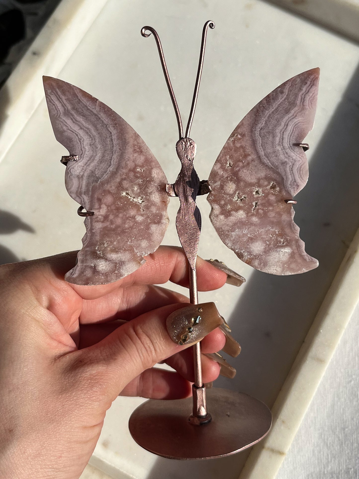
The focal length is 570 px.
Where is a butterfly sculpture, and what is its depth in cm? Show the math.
Pixel: (144, 222)
Opposite edges: (150, 27), (208, 457)
Size in the image = √((208 − 150)² + (457 − 27)²) = 434 px
Real size ≈ 18.4 cm
Distance = focal length × real size ÷ size in the image = 570 × 18.4 ÷ 434 = 24.2 cm
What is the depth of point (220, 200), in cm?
24.3
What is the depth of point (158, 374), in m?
0.324
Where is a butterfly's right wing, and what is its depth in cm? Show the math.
Pixel: (108, 184)
Opposite edges: (81, 89), (131, 272)
Size in the image = √((131 − 81)² + (272 − 89)²) = 190 px
Real size ≈ 8.0 cm
Distance = focal length × real size ÷ size in the image = 570 × 8.0 ÷ 190 = 24.0 cm
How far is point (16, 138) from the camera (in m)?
0.363
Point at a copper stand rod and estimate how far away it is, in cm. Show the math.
Pixel: (197, 364)
Opposite edges: (188, 265), (200, 423)
Size in the image = √((200 − 188)² + (423 − 265)²) = 158 px
Real size ≈ 7.7 cm
Distance = focal length × real size ÷ size in the image = 570 × 7.7 ÷ 158 = 27.8 cm
